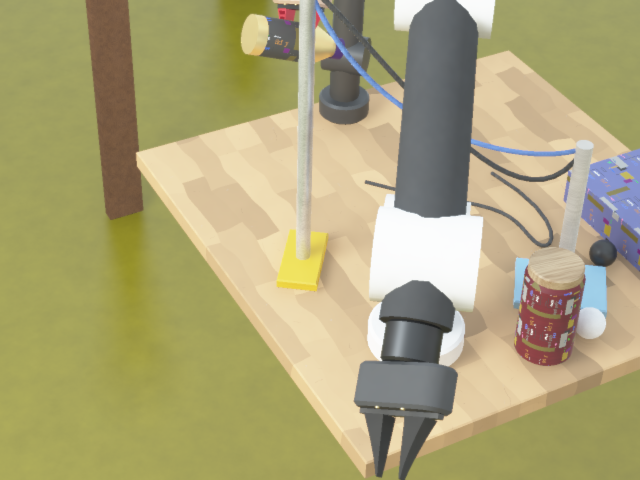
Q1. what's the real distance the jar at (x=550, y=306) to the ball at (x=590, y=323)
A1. 0.11 m

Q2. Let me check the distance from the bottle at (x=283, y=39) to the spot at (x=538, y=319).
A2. 0.50 m

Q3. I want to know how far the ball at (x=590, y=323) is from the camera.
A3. 1.83 m

